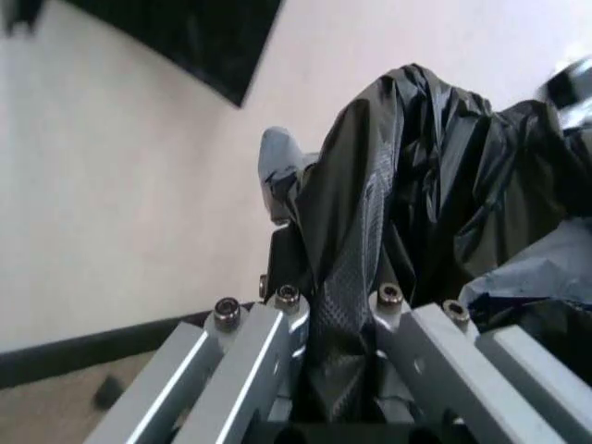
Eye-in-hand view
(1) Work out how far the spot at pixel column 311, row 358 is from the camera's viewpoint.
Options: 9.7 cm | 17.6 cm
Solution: 9.7 cm
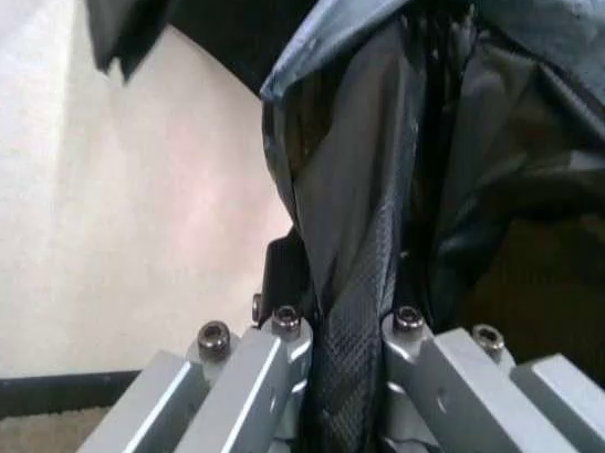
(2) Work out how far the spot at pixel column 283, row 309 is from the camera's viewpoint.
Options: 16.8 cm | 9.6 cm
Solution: 9.6 cm
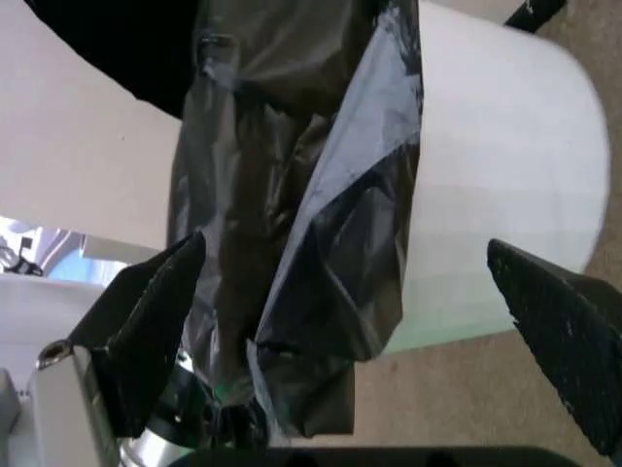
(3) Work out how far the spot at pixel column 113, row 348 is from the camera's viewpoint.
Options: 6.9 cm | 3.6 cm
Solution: 6.9 cm
